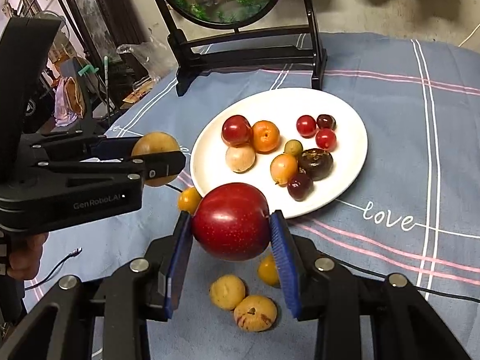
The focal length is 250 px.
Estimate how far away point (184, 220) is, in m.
0.105
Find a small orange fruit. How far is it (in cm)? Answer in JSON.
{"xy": [189, 198], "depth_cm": 32.8}
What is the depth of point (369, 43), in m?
0.493
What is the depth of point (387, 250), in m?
0.218
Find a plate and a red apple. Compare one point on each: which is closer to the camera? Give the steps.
Plate: pixel (350, 132), depth ~ 32.8 cm
Red apple: pixel (231, 221), depth ~ 10.4 cm
Compare the depths: 10.4 < 32.8
Answer: red apple
